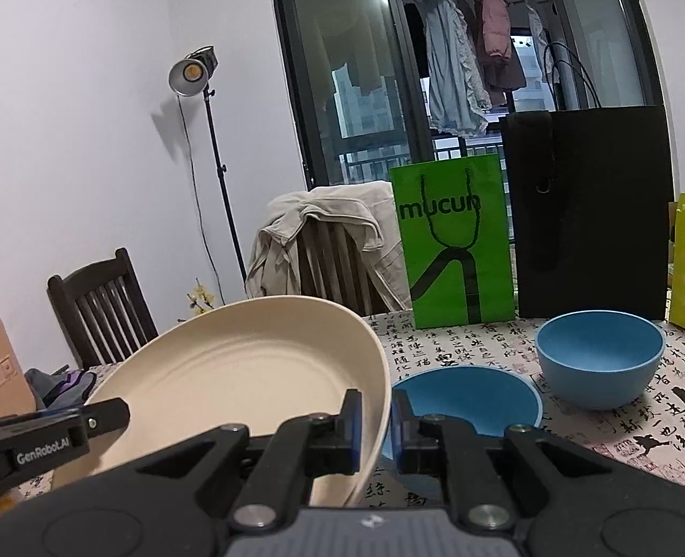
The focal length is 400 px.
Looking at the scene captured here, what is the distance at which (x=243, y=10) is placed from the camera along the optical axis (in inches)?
70.81

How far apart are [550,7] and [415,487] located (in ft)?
11.204

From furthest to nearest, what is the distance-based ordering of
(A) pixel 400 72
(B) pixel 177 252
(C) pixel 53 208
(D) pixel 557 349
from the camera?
(A) pixel 400 72
(B) pixel 177 252
(C) pixel 53 208
(D) pixel 557 349

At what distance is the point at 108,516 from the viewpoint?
1.87 inches

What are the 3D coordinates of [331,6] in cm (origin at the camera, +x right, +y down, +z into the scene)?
(-9.7, -157.5, 191.2)

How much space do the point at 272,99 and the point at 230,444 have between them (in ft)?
6.893

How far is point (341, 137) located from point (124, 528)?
7.405 ft

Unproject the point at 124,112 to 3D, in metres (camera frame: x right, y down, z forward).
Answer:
(-0.933, -0.714, 1.399)

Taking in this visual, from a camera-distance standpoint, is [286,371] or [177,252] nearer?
[286,371]

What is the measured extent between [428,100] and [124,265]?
2.350 m

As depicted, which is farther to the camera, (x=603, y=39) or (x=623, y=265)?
(x=603, y=39)

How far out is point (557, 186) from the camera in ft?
1.750

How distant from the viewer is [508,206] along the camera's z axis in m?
0.589

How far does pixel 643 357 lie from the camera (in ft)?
1.163

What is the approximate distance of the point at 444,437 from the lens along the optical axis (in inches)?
3.37

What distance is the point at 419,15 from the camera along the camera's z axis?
2.505 metres

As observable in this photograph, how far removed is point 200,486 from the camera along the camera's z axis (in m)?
0.061
